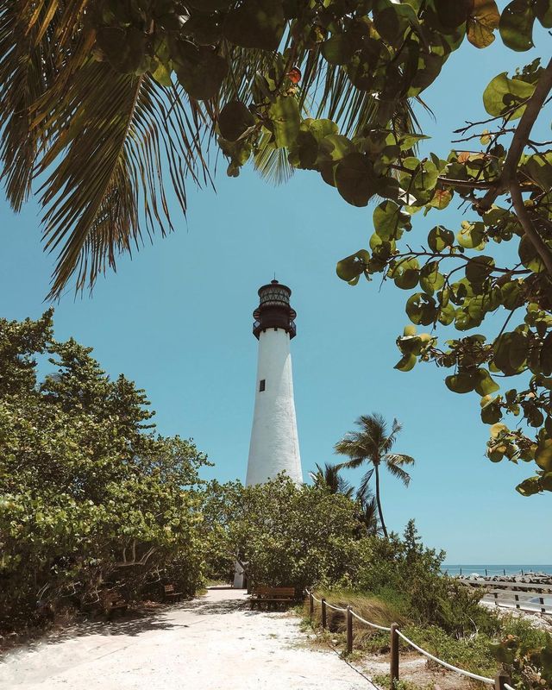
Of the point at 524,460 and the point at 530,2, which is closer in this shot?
the point at 530,2

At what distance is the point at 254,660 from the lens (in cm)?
782

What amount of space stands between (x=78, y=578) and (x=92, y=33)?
12.0 metres

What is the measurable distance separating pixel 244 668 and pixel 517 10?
8.68m

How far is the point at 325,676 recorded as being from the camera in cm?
658

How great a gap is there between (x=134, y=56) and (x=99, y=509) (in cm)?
1060

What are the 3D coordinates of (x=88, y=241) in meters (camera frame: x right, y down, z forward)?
(-1.33, -0.73, 3.34)

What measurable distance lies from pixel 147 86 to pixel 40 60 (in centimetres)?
68

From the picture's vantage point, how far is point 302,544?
1603 centimetres

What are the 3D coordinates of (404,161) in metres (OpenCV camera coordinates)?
(0.32, -0.46, 1.18)

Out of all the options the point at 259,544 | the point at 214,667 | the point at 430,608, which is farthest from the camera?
the point at 259,544

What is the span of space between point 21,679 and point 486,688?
629cm

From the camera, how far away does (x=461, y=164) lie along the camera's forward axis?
1.39 m

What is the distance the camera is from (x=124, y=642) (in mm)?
9492

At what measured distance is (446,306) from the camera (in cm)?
174

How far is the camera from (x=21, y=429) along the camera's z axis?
11.1 metres

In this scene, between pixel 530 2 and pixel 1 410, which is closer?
pixel 530 2

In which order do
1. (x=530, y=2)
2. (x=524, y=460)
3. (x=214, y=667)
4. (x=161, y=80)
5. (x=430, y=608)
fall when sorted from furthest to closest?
1. (x=430, y=608)
2. (x=214, y=667)
3. (x=524, y=460)
4. (x=161, y=80)
5. (x=530, y=2)

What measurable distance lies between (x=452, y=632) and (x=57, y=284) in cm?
882

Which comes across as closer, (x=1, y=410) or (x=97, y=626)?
(x=1, y=410)

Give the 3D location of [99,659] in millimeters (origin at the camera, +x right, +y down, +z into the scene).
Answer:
(-2986, 5323, 7969)

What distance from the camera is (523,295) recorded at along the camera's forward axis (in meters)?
1.63

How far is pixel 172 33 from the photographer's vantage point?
0.84 m
